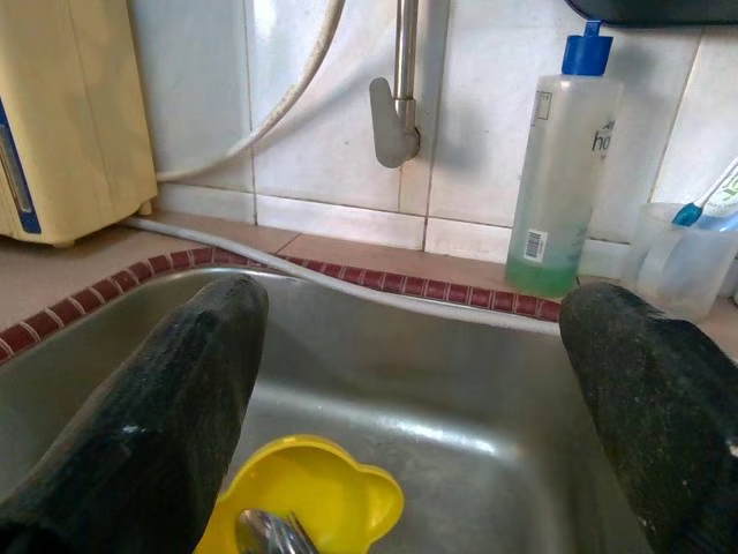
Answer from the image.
[request] Guess how far pixel <306, 498> is from the lens.
(A) 34.5 centimeters (B) 22.2 centimeters
[reply] A
[request] What's the distance from my viewpoint to pixel <376, 388>?
(A) 255.1 centimeters (B) 141.7 centimeters (C) 78.7 centimeters (D) 43.7 centimeters
[reply] D
[request] I want to know how far pixel <190, 237> is from the camera.
(A) 28.8 centimeters (B) 45.3 centimeters
[reply] B
[request] How far away from the viewer does pixel <353, 380> sit?
(A) 22.0 centimeters (B) 44.1 centimeters (C) 88.4 centimeters (D) 177.4 centimeters
[reply] B
[request] How far back from the lens is pixel <595, 165>?
(A) 50.6 centimeters (B) 24.3 centimeters (C) 35.1 centimeters
[reply] C
[request] Estimate depth: pixel <393, 372>.
(A) 42.5 centimeters (B) 91.4 centimeters
[reply] A
[request] What is the direct line distance between pixel <190, 237> and pixel <376, 388>?
(A) 23.5 centimeters (B) 33.1 centimeters (C) 46.6 centimeters (D) 65.7 centimeters
[reply] A
[request] Estimate depth: pixel <516, 16>.
(A) 15.0 centimeters (B) 23.9 centimeters (C) 60.4 centimeters (D) 38.0 centimeters
[reply] D
